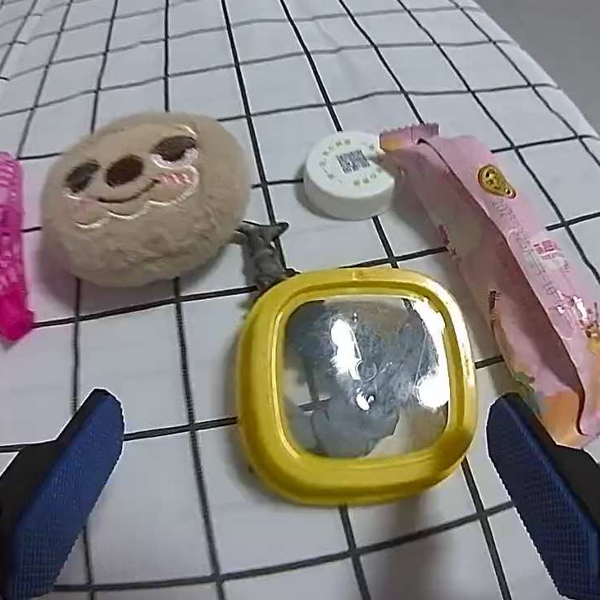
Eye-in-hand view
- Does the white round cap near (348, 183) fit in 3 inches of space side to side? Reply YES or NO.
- YES
